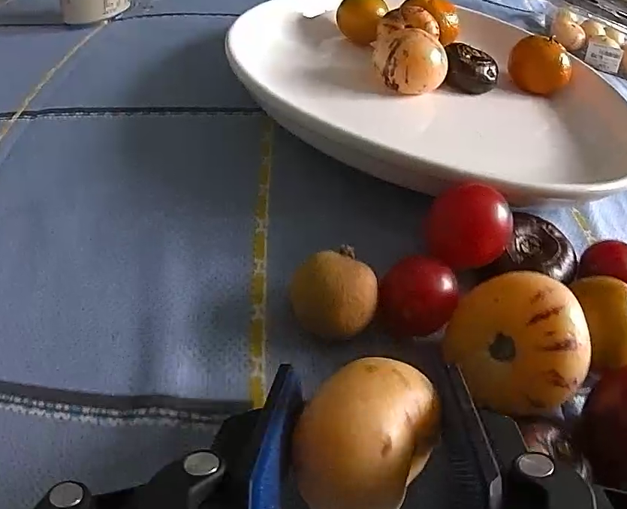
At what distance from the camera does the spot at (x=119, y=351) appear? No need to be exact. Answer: 14 centimeters.
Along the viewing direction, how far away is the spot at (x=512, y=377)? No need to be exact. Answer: 12 centimeters.
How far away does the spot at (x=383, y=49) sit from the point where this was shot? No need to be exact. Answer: 25 centimeters.
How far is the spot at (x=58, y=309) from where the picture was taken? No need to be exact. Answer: 15 centimeters.
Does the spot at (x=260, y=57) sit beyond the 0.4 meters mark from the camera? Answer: Nope.
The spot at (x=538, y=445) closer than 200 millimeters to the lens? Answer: Yep.
